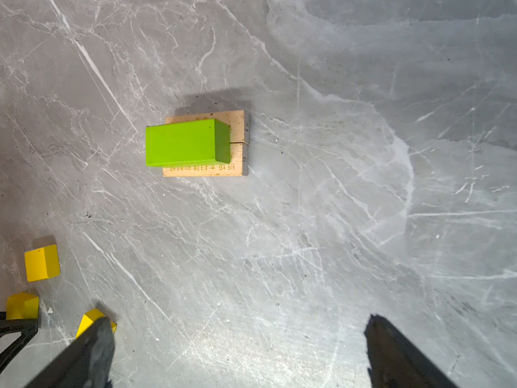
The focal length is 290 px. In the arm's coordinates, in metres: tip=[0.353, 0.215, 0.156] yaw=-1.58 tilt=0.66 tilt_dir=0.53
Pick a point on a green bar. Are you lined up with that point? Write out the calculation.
Green bar: at (193, 143)
Spot straight below the gripper: (304, 250)
Offset right in the picture ≈ -0.073 m
Offset up in the picture ≈ 0.075 m
Picture right, in the arm's axes = (cos(yaw), sin(yaw)) = (cos(-1.58), sin(-1.58)) = (-0.009, -1.000)
Picture up, in the arm's axes = (-sin(yaw), cos(yaw)) = (1.000, -0.009)
Move = offset right * picture right + offset up * picture up = -0.073 * (-0.009, -1.000) + 0.075 * (1.000, -0.009) = (0.076, 0.072) m
Goal = tip + move = (0.353, 0.215) + (0.076, 0.072) = (0.429, 0.287) m
Length of the move = sqrt(0.076^2 + 0.072^2) = 0.105 m
Lined up (within 0.02 m)? 0.105 >= 0.02, so no
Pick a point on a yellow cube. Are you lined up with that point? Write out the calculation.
Yellow cube: at (42, 259)
Spot straight below the gripper: (304, 250)
Offset right in the picture ≈ -0.265 m
Offset up in the picture ≈ -0.022 m
Picture right, in the arm's axes = (cos(yaw), sin(yaw)) = (cos(-1.58), sin(-1.58)) = (-0.009, -1.000)
Picture up, in the arm's axes = (-sin(yaw), cos(yaw)) = (1.000, -0.009)
Move = offset right * picture right + offset up * picture up = -0.265 * (-0.009, -1.000) + (-0.022) * (1.000, -0.009) = (-0.020, 0.265) m
Goal = tip + move = (0.353, 0.215) + (-0.020, 0.265) = (0.333, 0.480) m
Length of the move = sqrt((-0.020)^2 + 0.265^2) = 0.266 m
Lined up (within 0.02 m)? 0.266 >= 0.02, so no
